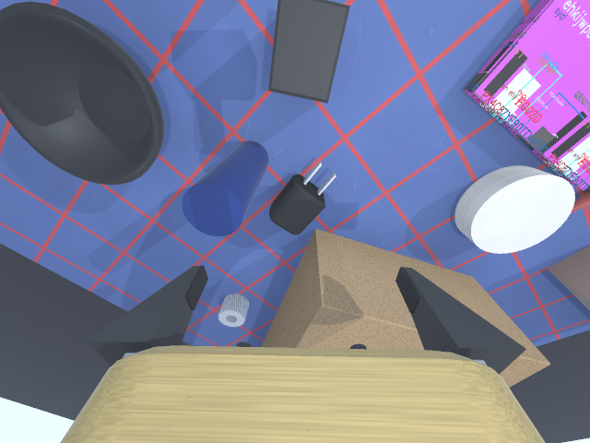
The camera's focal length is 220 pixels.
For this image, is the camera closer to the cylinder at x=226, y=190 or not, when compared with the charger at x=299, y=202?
Yes.
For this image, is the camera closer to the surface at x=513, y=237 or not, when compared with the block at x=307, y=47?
No.
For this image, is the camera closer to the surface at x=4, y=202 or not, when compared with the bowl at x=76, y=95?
No.
